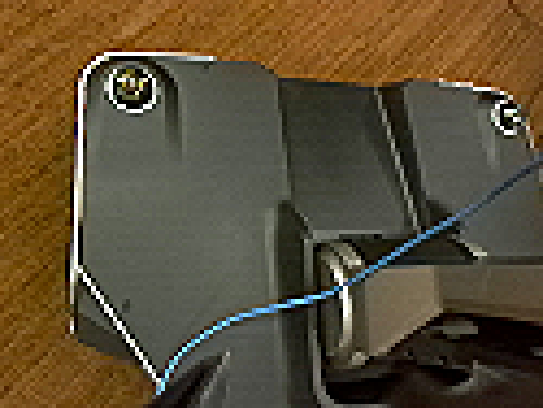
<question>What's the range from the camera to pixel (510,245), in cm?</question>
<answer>54.9 centimeters</answer>
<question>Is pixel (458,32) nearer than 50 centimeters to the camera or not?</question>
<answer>No</answer>
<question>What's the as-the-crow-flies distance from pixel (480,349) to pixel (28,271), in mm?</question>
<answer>650 millimeters</answer>
